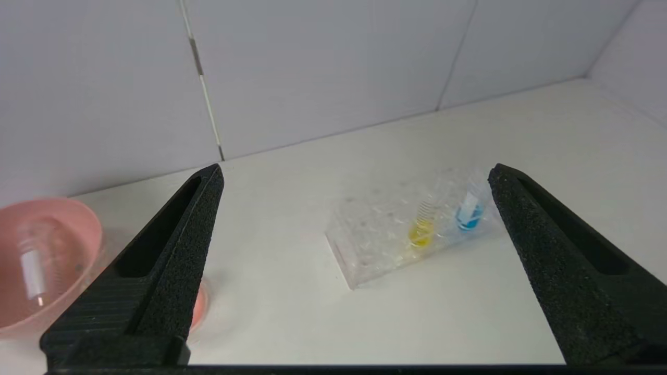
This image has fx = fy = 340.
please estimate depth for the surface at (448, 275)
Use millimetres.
430
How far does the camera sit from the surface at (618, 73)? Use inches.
27.7
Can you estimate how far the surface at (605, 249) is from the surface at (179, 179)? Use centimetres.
51.5
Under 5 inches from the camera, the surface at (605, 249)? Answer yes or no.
yes
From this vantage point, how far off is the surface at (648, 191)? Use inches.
21.3
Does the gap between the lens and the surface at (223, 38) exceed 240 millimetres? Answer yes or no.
yes
